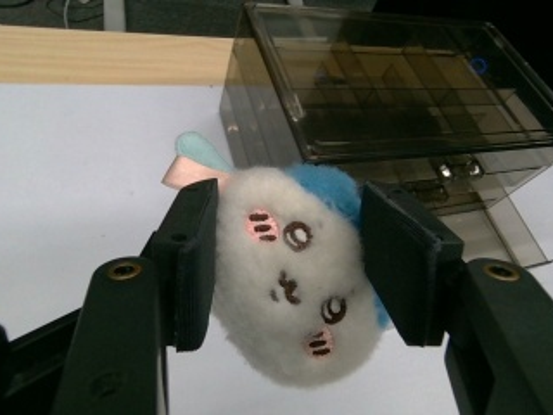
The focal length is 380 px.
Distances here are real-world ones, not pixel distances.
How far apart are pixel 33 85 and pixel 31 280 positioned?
16.7 cm

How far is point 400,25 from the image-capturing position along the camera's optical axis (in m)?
0.296

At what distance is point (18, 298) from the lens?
0.212 m

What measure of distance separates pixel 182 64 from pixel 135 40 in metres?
0.055

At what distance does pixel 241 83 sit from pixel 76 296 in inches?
7.09

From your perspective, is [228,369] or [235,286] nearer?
[235,286]

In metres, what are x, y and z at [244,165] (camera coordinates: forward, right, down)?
(0.281, -0.024, -0.032)

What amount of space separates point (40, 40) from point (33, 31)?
1.3cm

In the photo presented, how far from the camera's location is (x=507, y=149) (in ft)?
0.805

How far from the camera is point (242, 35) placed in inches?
10.18

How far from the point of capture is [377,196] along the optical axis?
90 mm

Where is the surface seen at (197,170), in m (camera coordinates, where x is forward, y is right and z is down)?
(0.098, -0.021, -0.010)

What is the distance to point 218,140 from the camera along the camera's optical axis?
0.315 meters

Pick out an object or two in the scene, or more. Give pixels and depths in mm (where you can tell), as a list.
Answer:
- drawer box (406, 89)
- white table (28, 173): 253 mm
- small plush toy (291, 279): 83 mm

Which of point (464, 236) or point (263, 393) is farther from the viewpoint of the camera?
point (464, 236)

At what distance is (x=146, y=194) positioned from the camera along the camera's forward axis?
270 millimetres

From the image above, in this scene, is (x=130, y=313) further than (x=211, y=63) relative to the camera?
No

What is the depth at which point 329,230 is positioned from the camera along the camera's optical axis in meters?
0.087
